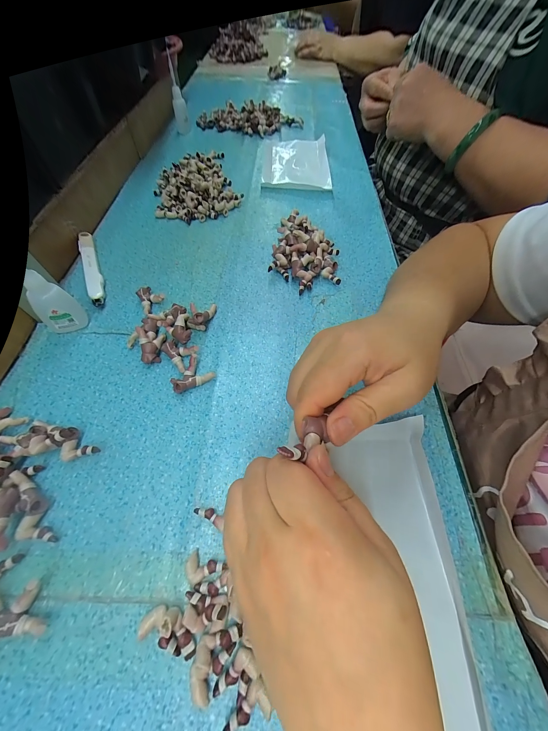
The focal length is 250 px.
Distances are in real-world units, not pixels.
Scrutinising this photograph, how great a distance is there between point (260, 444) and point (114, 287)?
25.4cm

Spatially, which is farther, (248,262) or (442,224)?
(442,224)

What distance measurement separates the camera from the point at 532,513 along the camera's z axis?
21.1 centimetres

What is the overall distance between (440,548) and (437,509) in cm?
2.4

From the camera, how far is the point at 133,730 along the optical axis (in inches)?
5.42

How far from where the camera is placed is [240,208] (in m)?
0.394

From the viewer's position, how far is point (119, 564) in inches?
6.80

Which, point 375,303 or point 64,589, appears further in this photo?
point 375,303

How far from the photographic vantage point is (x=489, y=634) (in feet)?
0.523

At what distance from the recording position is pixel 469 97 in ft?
1.109

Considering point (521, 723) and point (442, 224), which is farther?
point (442, 224)

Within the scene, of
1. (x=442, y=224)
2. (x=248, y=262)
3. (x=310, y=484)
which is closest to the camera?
(x=310, y=484)

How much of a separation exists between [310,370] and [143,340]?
0.173m

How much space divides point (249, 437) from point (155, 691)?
5.96 inches

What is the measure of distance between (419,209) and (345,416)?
1.692ft

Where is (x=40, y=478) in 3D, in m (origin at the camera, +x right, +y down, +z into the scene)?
(-0.181, 0.088, 0.197)

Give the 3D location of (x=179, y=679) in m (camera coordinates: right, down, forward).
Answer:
(-0.055, 0.182, 0.147)

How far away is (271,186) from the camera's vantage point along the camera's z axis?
0.421m

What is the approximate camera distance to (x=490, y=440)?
238 mm

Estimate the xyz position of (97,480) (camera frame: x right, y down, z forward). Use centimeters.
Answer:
(-13.7, 9.0, 19.8)

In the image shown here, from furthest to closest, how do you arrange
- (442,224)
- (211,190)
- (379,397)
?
(442,224), (211,190), (379,397)

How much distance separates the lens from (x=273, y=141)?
523 mm

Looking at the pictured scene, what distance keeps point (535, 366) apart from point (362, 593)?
0.808 feet
